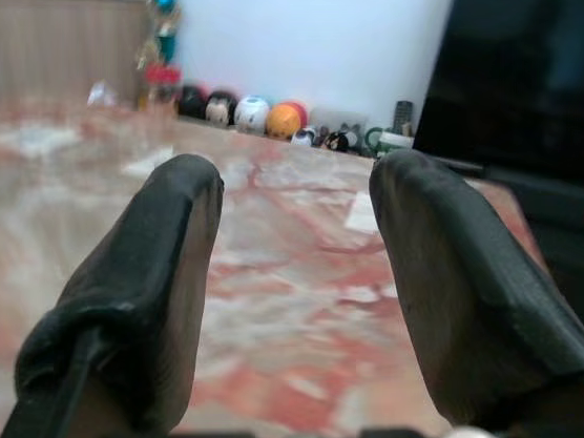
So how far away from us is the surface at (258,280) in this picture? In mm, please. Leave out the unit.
361
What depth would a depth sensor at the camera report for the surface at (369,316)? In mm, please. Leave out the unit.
334
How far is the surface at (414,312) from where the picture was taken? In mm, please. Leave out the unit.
81
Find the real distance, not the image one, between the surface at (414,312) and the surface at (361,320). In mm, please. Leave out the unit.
257
